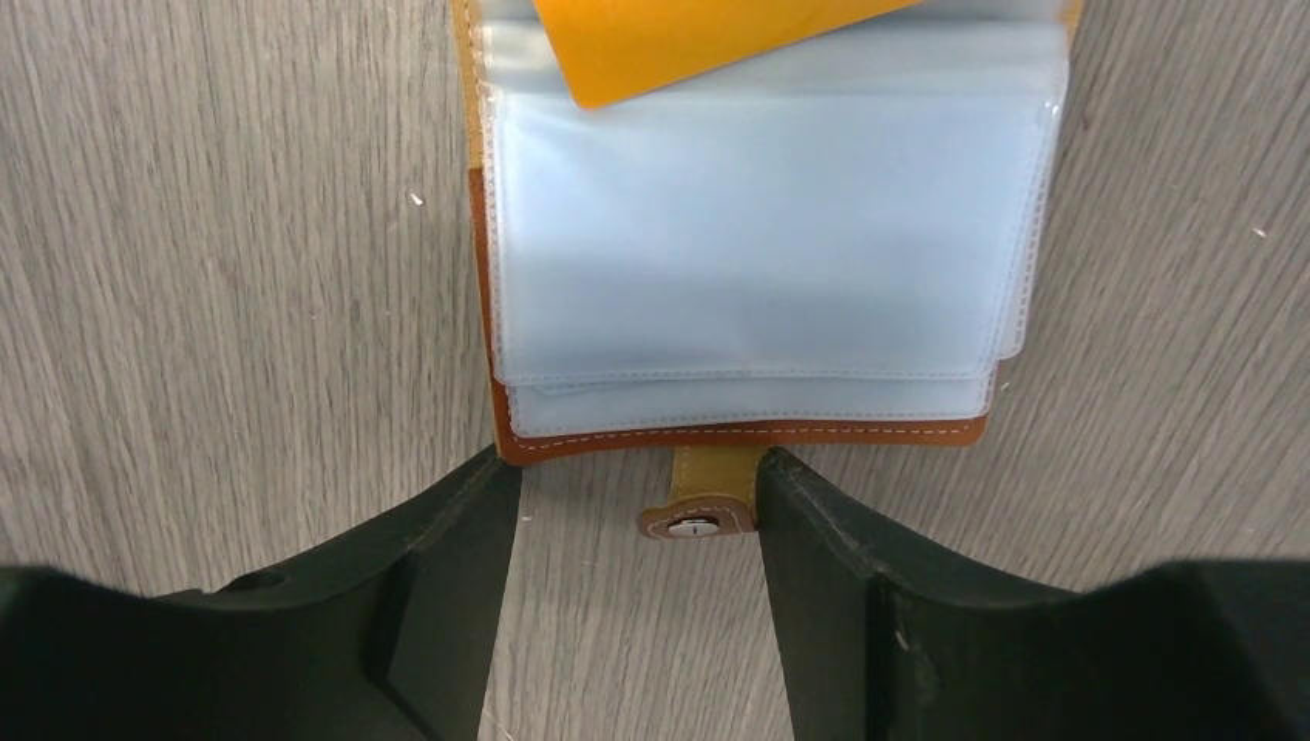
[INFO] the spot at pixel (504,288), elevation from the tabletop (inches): 0.6
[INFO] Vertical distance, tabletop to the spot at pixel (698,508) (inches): 0.8
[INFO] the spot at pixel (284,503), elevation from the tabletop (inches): 0.0
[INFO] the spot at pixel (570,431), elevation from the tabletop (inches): 0.7
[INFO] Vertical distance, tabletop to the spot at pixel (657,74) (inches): 0.6
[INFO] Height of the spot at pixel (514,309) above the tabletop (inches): 0.6
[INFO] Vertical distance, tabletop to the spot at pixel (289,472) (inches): 0.0
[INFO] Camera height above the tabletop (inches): 5.0
